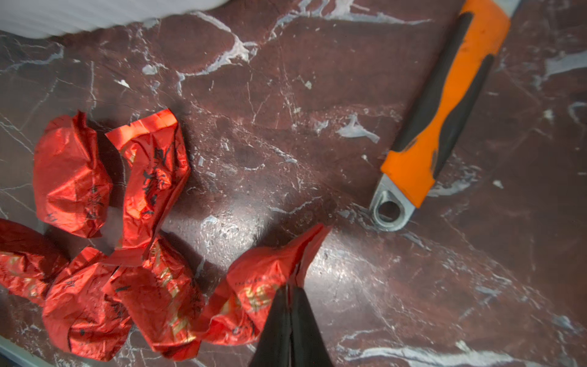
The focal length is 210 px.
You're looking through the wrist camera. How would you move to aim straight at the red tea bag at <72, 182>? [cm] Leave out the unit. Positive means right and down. [-15.6, -2.0]
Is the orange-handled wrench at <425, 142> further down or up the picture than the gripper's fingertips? up
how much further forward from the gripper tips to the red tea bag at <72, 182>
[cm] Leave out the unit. 6.8
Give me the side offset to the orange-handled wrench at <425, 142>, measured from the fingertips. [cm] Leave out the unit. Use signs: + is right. +7.3
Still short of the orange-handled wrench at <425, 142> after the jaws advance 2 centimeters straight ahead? yes
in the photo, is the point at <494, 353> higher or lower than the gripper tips lower
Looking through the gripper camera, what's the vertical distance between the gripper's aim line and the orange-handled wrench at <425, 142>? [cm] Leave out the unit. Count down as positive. -5.6
